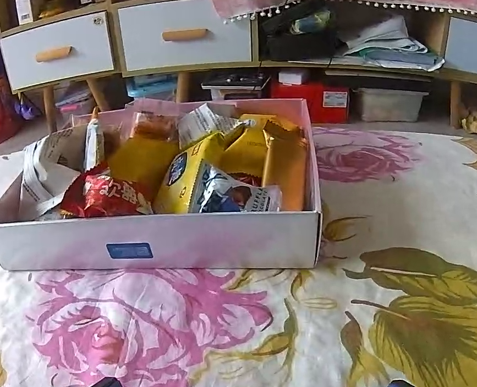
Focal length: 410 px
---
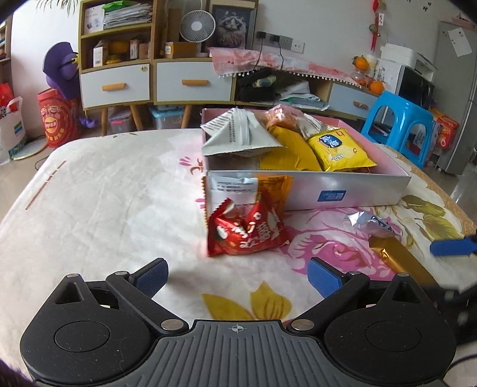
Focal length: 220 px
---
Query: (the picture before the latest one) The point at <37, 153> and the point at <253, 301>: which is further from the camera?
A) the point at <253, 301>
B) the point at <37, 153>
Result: B) the point at <37, 153>
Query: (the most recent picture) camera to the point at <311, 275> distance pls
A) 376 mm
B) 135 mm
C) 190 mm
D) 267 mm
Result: B) 135 mm
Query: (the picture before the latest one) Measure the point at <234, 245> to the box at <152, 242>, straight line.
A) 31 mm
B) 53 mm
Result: B) 53 mm
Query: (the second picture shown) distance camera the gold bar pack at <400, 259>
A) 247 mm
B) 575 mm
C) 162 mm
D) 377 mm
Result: C) 162 mm
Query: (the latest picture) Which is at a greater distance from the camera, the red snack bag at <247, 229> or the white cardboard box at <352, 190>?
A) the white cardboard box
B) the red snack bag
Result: A) the white cardboard box
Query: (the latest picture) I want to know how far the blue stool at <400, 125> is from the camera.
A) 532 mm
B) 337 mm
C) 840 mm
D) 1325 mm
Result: C) 840 mm
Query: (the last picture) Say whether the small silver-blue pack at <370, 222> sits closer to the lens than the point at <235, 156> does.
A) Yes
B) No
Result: A) Yes
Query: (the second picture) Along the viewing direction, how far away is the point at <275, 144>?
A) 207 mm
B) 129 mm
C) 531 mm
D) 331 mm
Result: A) 207 mm
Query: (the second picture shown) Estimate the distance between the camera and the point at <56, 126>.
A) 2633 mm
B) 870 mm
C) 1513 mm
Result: B) 870 mm
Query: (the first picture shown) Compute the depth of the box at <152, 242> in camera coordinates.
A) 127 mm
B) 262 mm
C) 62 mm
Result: B) 262 mm
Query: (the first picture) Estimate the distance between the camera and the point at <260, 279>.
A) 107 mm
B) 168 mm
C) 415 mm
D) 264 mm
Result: D) 264 mm
